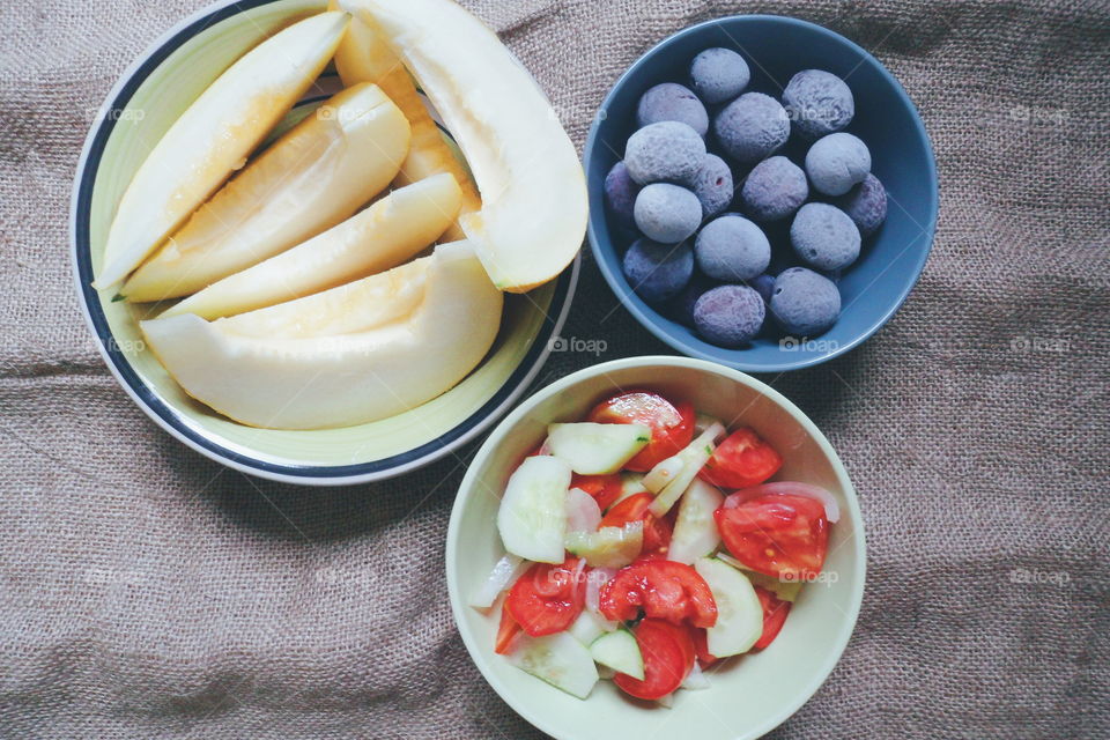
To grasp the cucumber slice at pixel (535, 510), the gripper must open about 1.1 inches.
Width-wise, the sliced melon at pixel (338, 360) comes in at 2.2 inches.
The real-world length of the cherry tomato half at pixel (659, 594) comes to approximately 2.0 inches.
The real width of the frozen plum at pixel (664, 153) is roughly 1.0 inches.
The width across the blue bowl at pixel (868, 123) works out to 6.2 inches.
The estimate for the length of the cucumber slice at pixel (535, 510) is 1.8 inches.
